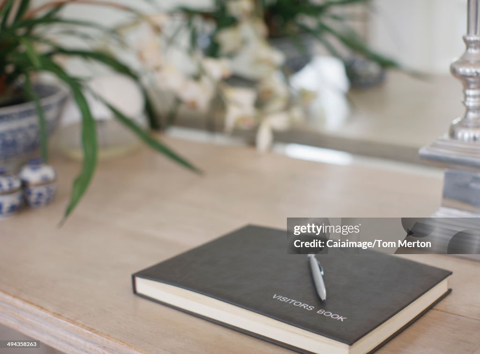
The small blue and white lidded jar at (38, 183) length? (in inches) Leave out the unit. 2.6
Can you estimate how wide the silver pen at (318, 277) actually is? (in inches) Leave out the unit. 0.4
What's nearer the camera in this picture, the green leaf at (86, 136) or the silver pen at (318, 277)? silver pen
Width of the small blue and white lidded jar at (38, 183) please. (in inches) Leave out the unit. 1.7
